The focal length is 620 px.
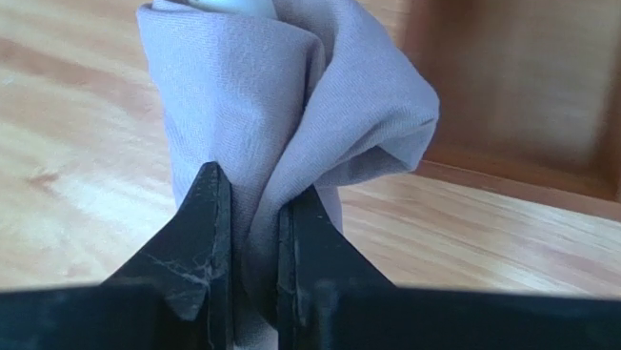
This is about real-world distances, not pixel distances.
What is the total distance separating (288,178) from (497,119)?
179 millimetres

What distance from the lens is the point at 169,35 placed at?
0.13 metres

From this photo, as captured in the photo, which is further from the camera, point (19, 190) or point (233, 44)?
point (19, 190)

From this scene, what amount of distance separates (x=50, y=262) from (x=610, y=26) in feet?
1.01

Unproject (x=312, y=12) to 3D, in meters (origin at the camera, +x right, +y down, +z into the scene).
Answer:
(0.000, -0.037, 0.139)

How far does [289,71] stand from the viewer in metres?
0.13

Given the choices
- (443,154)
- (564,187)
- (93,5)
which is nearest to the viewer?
(564,187)

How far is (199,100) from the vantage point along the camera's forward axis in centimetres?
12.4

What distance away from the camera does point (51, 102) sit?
0.33m

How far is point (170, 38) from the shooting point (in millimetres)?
126

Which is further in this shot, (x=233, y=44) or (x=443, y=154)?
(x=443, y=154)

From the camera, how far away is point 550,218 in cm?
27.7

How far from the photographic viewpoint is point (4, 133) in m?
0.34

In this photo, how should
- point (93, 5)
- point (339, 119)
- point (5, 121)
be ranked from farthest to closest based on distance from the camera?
point (5, 121) > point (93, 5) > point (339, 119)

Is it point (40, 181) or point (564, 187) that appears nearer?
point (564, 187)

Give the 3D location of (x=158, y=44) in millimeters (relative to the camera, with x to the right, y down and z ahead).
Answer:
(-33, -28, 129)

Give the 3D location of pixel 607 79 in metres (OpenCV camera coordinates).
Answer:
(0.122, -0.040, 0.260)

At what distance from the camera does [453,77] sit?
274 millimetres

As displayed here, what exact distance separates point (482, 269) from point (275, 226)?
0.20m

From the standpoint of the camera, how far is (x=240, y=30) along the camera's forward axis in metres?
0.12

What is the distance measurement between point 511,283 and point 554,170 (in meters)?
0.05

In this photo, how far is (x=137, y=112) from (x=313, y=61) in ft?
0.68
